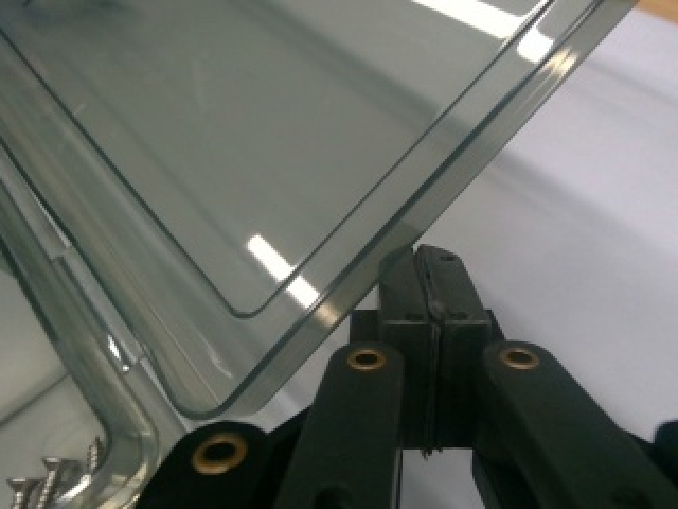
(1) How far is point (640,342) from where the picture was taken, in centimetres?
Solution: Around 10.5 centimetres.
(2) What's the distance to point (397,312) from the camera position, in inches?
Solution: Point (397,312) sits about 3.0 inches away.
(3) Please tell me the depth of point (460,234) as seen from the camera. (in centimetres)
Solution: Roughly 12.8 centimetres.
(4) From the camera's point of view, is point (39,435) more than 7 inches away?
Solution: no
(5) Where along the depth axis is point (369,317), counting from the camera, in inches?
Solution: About 3.3 inches from the camera.
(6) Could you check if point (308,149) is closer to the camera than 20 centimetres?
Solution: yes
